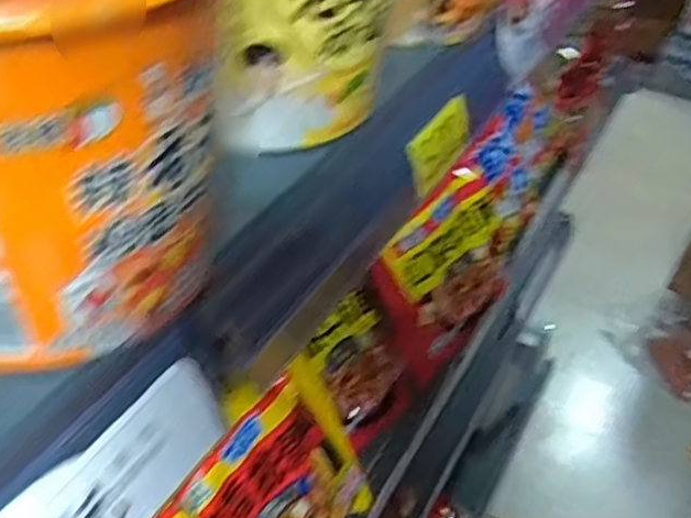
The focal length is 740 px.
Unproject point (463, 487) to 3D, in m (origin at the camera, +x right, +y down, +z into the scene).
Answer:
(0.261, 0.507, 1.606)

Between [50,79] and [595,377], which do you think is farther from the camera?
[595,377]

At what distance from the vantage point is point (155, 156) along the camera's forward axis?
0.18 meters

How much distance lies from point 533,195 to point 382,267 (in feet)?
1.12

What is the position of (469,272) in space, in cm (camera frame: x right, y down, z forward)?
(11.7, 1.3, 70.2)

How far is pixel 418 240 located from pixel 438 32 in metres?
0.27

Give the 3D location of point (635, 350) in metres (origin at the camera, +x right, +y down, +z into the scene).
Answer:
(0.835, 0.266, 2.128)

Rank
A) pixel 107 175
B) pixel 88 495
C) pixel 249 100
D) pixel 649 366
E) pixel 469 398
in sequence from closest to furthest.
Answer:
1. pixel 107 175
2. pixel 88 495
3. pixel 249 100
4. pixel 469 398
5. pixel 649 366

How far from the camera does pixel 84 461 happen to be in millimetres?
197

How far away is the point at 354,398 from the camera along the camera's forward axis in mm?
619

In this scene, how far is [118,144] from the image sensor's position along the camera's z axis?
0.17 meters

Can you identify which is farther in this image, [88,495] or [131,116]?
[88,495]

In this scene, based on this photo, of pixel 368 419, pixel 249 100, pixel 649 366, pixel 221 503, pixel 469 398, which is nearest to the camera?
pixel 249 100

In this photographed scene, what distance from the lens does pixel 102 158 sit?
174 mm

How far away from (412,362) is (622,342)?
5.566 feet

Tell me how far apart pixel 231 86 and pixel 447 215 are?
42.5 centimetres

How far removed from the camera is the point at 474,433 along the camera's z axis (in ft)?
5.03

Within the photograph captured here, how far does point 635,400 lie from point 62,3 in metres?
2.09

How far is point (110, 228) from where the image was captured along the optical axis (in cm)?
18.7

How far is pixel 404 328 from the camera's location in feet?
2.19

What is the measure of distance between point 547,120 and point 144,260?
35.05 inches

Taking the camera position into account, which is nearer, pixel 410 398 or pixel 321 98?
pixel 321 98

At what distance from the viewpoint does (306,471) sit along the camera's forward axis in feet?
1.68
